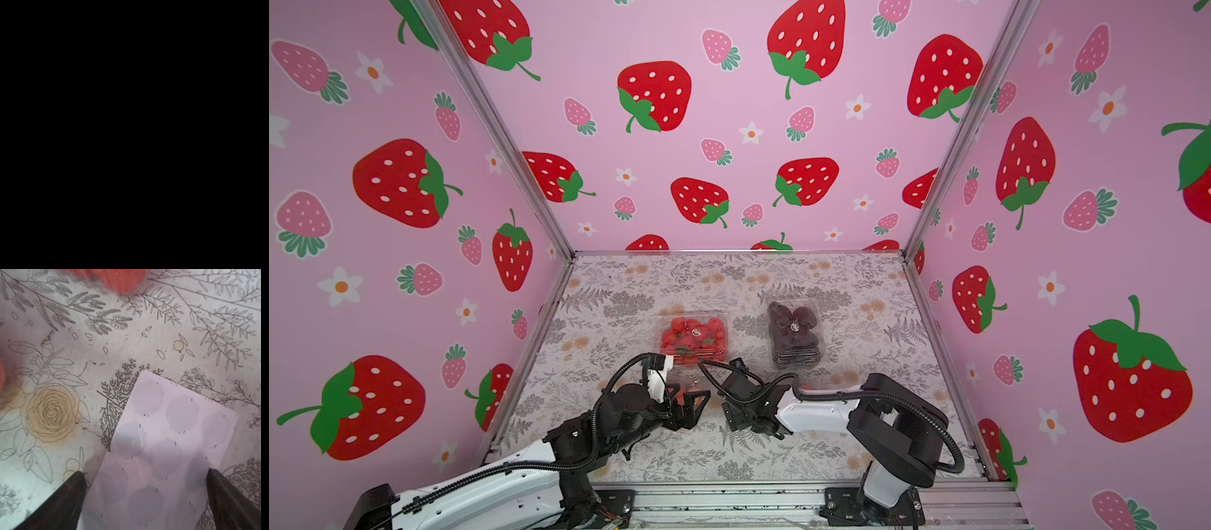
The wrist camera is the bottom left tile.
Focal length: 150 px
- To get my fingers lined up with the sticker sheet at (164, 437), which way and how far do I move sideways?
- 1.3 centimeters to the right
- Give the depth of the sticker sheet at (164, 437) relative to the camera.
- around 10.2 centimeters
